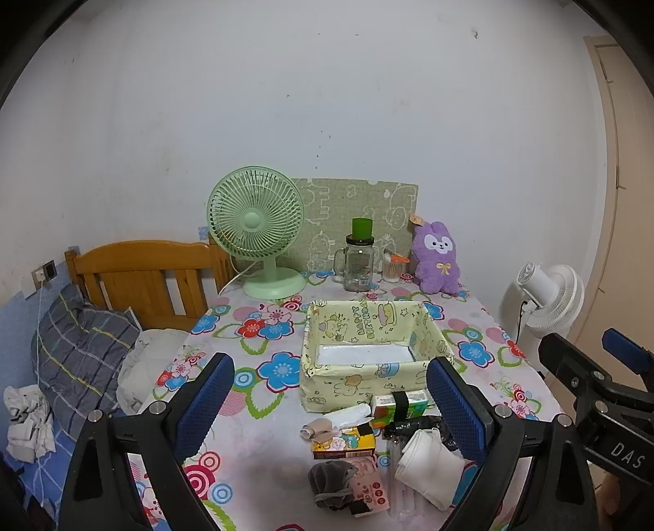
[request] Is the spot at pixel (376, 273) further back in the scene than the spot at pixel (505, 411)? (yes/no)
[reply] Yes
[request] Would you say the spot at pixel (402, 221) or the spot at pixel (362, 251) is farther from the camera?
[reply] The spot at pixel (402, 221)
[request] So how far away from us is the spot at pixel (235, 439) in this picture? Use centimeters. Round it.
[reply] About 27 cm
[request] Report the depth value at the spot at pixel (286, 458). Use centimeters. Round it.
[reply] About 26 cm
[request] Camera-to-spot at pixel (399, 111) range? Use centimeters. Round it.
[reply] About 58 cm
[request] I need the actual distance from the spot at pixel (505, 411) to the spot at pixel (362, 251), not the on-screen one. Use centimeters. Round it.
[reply] About 58 cm
